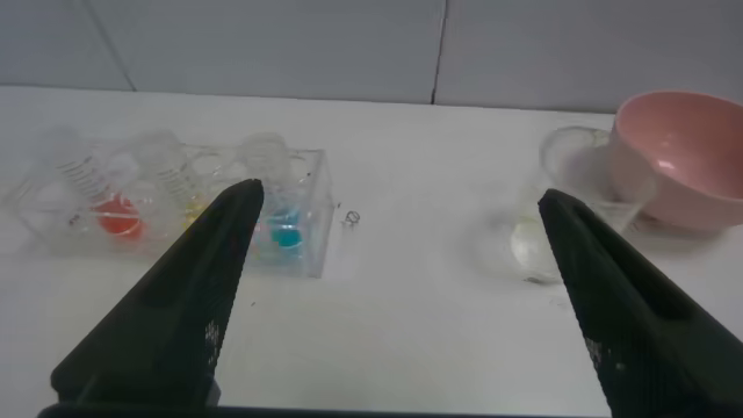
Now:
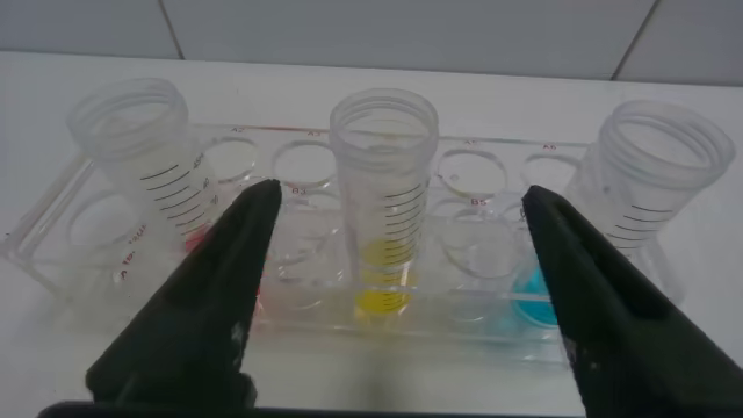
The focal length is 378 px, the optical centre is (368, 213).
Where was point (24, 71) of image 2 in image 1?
[28, 97]
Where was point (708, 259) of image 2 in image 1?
[426, 221]
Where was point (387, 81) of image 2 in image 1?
[271, 106]
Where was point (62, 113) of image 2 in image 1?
[50, 127]
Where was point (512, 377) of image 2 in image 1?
[275, 279]
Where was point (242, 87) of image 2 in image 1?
[172, 110]
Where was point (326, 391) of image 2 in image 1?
hidden
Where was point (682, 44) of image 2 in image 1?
[468, 81]
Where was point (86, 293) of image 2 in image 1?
[54, 236]
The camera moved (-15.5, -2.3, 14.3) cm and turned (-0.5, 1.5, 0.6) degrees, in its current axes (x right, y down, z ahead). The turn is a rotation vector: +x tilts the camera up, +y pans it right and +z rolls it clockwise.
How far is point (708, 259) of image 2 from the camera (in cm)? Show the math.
Match in image 1: (426, 221)
Lens distortion: small
With the camera's turn undone = (426, 221) rotated by (0.5, -1.5, -0.6) degrees = (416, 217)
Shift in x = 416 − 708 = -292 px
Pixels from centre = 416 − 368 = 48 px
Depth = (focal length × move right − pixels from centre × move ahead) ÷ shift = (378 × (-15.5) − 48 × 14.3) ÷ (-292) = (-5859 − 686.4) ÷ (-292) = -6545.4 ÷ (-292) = 22.4 cm
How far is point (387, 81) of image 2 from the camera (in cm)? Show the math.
Match in image 1: (271, 106)
Lens distortion: small
With the camera's turn undone = (271, 106) rotated by (0.5, -1.5, -0.6) degrees = (259, 103)
Shift in x = 259 − 387 = -128 px
Pixels from centre = 259 − 368 = -109 px
Depth = (focal length × move right − pixels from centre × move ahead) ÷ shift = (378 × (-15.5) − (-109) × 14.3) ÷ (-128) = (-5859 − (-1558.7)) ÷ (-128) = -4300.3 ÷ (-128) = 33.6 cm
